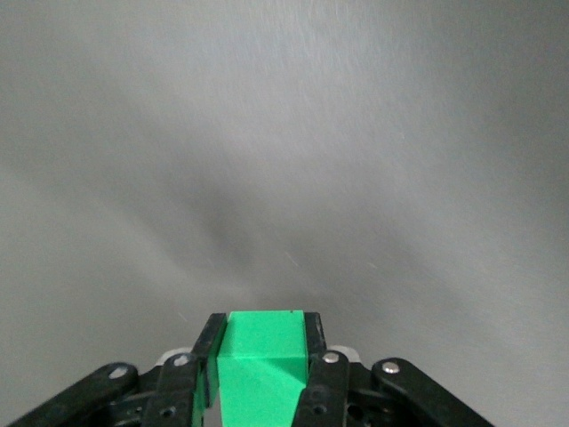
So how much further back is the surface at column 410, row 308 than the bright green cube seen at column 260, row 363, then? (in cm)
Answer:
9.5 cm farther.
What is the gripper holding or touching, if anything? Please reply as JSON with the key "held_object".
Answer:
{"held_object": "green block"}
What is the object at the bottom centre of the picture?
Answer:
A green block
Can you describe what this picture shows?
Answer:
A black gripper holds a bright green block in front of a plain, shiny grey surface.
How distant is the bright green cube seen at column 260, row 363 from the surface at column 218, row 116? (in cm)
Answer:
13.9 cm or so.
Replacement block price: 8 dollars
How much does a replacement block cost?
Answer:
A replacement block costs 8 dollars.
